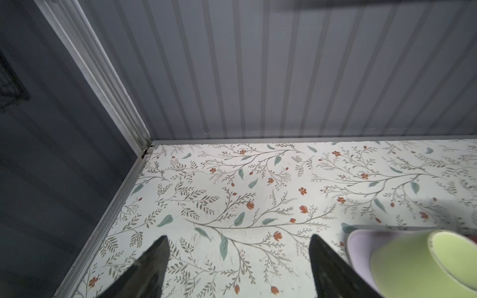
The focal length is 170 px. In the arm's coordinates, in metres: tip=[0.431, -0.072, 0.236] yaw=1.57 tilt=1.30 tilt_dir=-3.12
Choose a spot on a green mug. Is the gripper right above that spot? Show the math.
Green mug: pixel (424, 265)
Where the gripper would land: below the image
Error right in the image ≈ 0.195 m
Error up in the image ≈ 0.017 m
Image right, in the arm's axes = (cos(yaw), sin(yaw)) = (cos(1.57), sin(1.57)) = (0.001, 1.000)
Image up, in the arm's axes = (-sin(yaw), cos(yaw)) = (-1.000, 0.001)
Move = error right · image right + error up · image up = 0.195 · (0.001, 1.000) + 0.017 · (-1.000, 0.001) = (-0.017, 0.195) m
Goal = tip + move = (0.431, -0.072) + (-0.017, 0.195) = (0.414, 0.123) m
Length of the move = √((-0.017)² + 0.195²) = 0.196 m
Lined up (within 0.02 m)? 0.196 ≥ 0.02, so no
